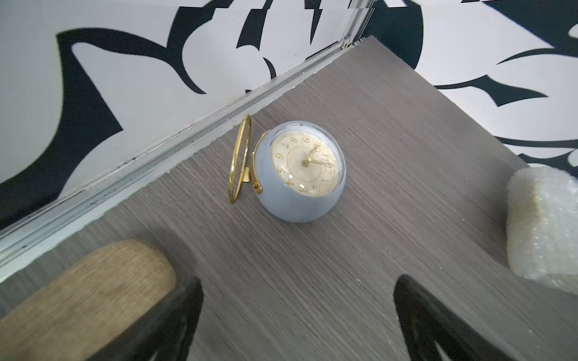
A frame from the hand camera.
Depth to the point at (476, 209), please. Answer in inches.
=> 12.3 inches
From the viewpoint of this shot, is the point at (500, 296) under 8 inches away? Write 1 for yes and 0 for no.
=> 0
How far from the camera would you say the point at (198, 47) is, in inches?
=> 8.8 inches
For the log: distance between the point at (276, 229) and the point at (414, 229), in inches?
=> 7.2 inches
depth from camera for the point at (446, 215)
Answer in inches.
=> 11.4 inches
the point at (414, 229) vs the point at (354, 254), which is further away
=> the point at (414, 229)
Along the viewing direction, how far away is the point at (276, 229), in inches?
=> 8.7 inches
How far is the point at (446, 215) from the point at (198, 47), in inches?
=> 15.0 inches
